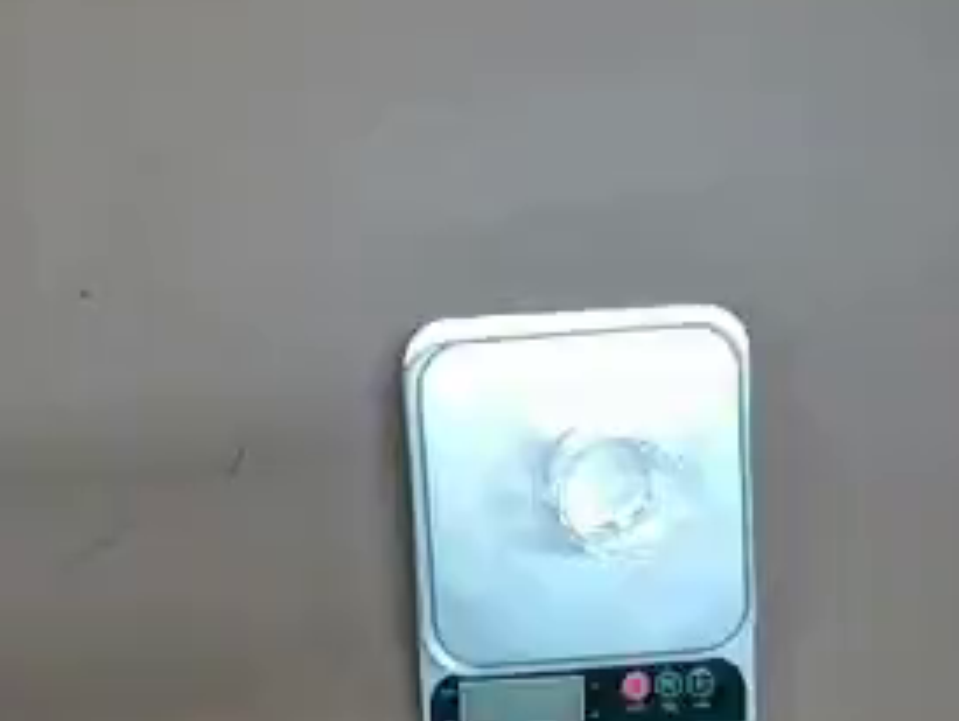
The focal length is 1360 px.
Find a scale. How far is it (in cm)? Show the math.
Pixel: (575, 439)
Edges: (419, 551), (751, 533)
Span in the image = sqrt((751 - 419)**2 + (551 - 533)**2) = 332 px
Physical span ~ 14.0 cm
Distance = focal length * physical span / span in the image = 1360 * 14.0 / 332 = 57.3 cm
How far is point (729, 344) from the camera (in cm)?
56.2
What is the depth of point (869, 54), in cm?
57.5
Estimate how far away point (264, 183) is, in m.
0.58
